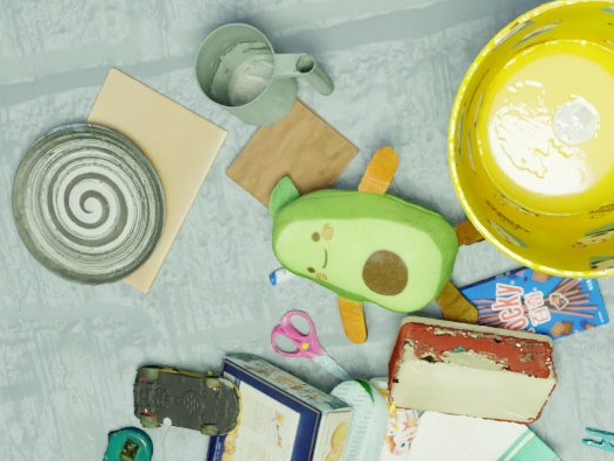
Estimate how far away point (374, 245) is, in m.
1.072
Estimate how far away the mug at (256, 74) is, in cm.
108.9
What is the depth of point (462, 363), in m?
1.086
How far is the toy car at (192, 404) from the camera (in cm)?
120.8
